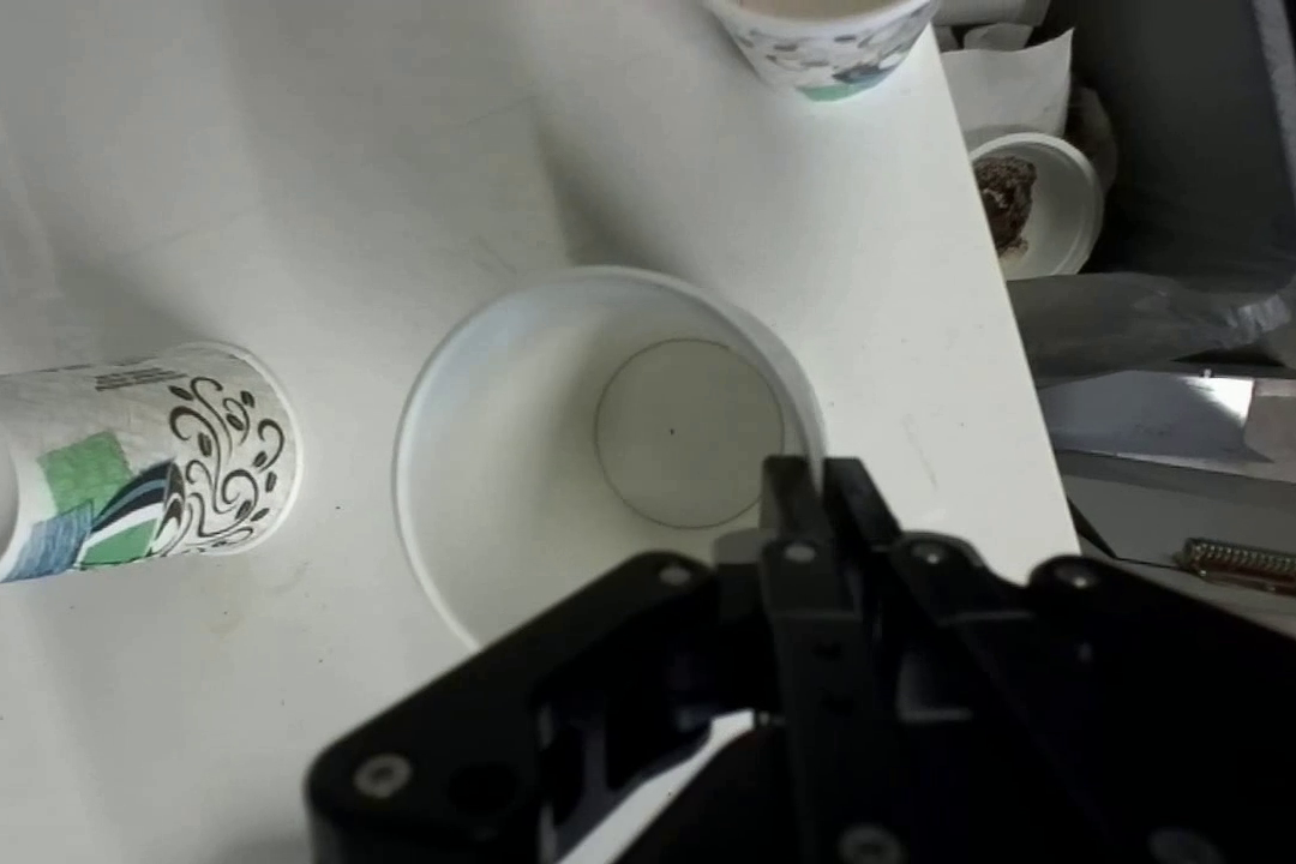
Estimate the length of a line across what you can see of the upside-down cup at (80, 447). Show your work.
Actual span ≈ 6.6 cm
Opposite edges: (69, 368), (99, 568)
Span in the image = √((99 − 69)² + (568 − 368)²) = 202 px
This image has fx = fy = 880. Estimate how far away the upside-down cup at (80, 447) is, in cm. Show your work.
Depth = focal length × actual span ÷ span in the image = 880 × 6.6 ÷ 202 = 28.8 cm
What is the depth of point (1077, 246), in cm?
77.1
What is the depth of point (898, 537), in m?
0.136
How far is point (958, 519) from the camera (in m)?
0.309
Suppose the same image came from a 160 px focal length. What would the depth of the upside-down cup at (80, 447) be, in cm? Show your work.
Depth = focal length × actual span ÷ span in the image = 160 × 6.6 ÷ 202 = 5.2 cm
